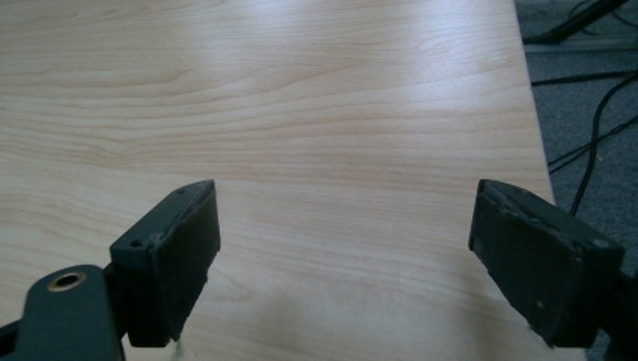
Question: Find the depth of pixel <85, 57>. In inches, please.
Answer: It's about 10.2 inches away.

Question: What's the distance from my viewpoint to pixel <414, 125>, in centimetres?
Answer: Roughly 15.2 centimetres from the viewpoint.

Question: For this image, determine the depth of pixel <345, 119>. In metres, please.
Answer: That's 0.162 metres.

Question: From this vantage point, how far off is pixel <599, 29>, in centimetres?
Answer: Its depth is about 143.9 centimetres.

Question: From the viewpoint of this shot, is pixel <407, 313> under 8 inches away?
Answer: Yes

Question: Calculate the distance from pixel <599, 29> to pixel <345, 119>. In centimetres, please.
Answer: That's roughly 188.5 centimetres.

